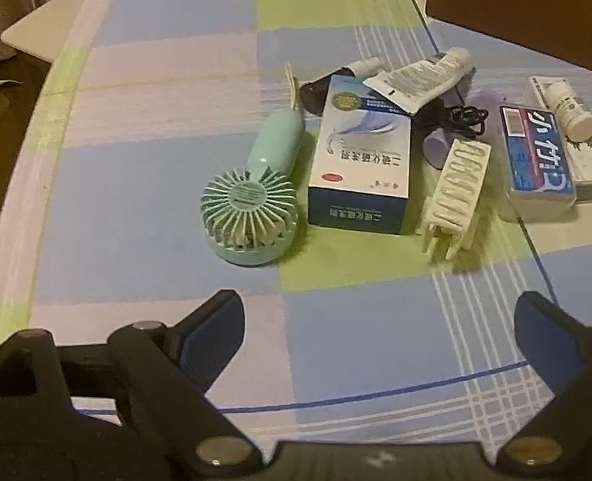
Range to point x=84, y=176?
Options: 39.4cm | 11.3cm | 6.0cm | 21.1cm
39.4cm
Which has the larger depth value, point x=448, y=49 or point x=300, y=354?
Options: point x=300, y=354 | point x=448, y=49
point x=448, y=49
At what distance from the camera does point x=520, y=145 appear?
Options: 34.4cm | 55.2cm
34.4cm
